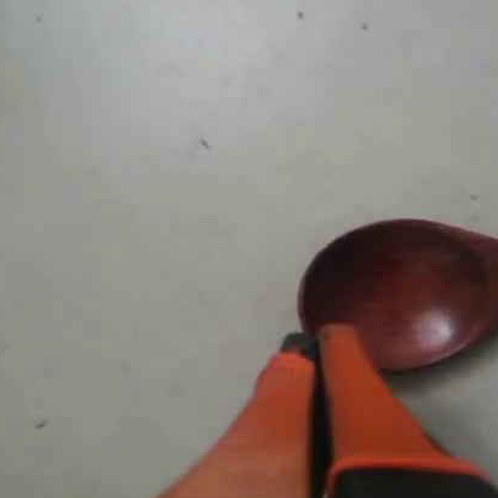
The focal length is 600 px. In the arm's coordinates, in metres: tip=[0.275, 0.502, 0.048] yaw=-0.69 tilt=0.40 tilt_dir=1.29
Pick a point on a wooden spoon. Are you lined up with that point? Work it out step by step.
Wooden spoon: at (413, 287)
Where the gripper would land: (345, 336)
Error right in the picture ≈ 0.019 m
Error up in the picture ≈ 0.015 m
Picture right, in the arm's axes = (cos(yaw), sin(yaw)) = (cos(-0.69), sin(-0.69)) = (0.771, -0.637)
Picture up, in the arm's axes = (-sin(yaw), cos(yaw)) = (0.637, 0.771)
Move = error right × picture right + error up × picture up = 0.019 × (0.771, -0.637) + 0.015 × (0.637, 0.771) = (0.024, -0.001) m
Target = tip + move = (0.275, 0.502) + (0.024, -0.001) = (0.299, 0.501) m
Distance to move = √(0.024² + (-0.001)²) = 0.024 m
Lined up (within 0.02 m)? 0.024 ≥ 0.02, so no
